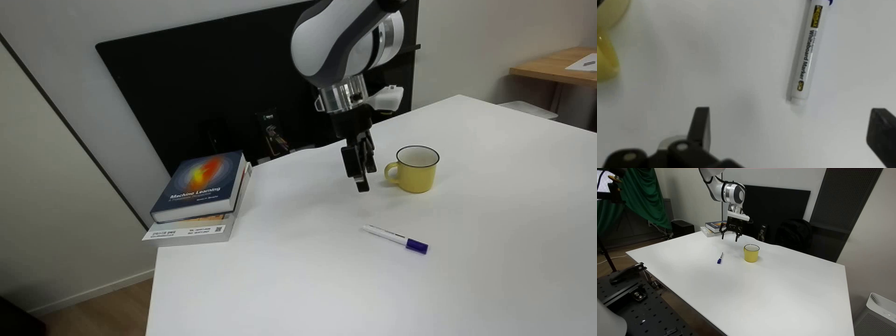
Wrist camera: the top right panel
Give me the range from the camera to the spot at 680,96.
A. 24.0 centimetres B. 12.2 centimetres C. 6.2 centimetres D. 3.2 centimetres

A. 24.0 centimetres

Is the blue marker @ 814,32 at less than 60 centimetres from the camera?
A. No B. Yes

B. Yes

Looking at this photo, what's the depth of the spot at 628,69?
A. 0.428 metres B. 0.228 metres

B. 0.228 metres

